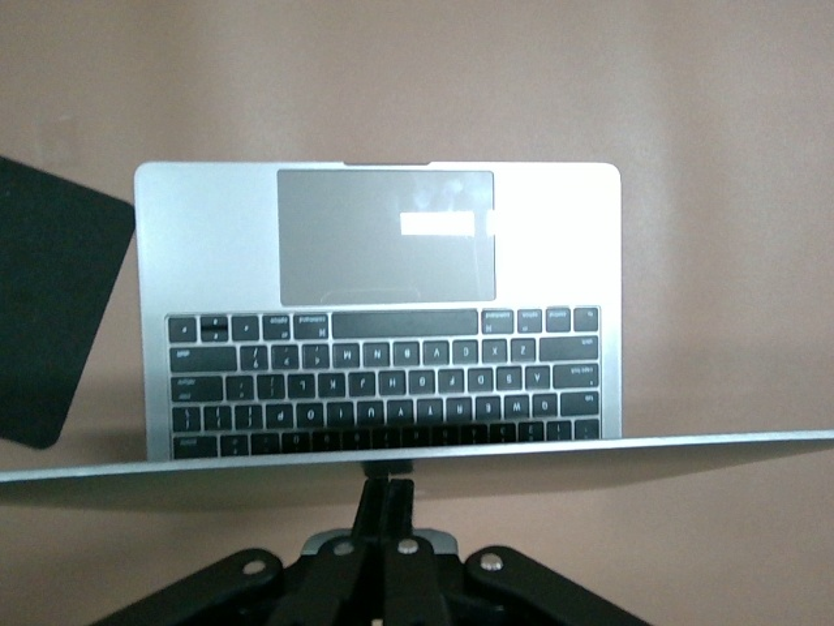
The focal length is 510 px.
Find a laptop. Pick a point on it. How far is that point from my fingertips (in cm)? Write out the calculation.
Where the fingertips would meet: at (389, 509), depth ≈ 16.4 cm
Laptop: at (336, 307), depth ≈ 31.5 cm
Forward = object depth - fingertip depth = 31.5 - 16.4 = 15.1 cm
Right of the fingertips ≈ -4.2 cm
Down from the fingertips ≈ -6.9 cm
Distance = sqrt(forward^2 + right^2 + down^2) = sqrt(15.1^2 + (-4.2)^2 + (-6.9)^2) = 17.1 cm
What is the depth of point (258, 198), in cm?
30.8
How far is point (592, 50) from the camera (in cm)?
33.0
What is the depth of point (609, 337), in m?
0.331
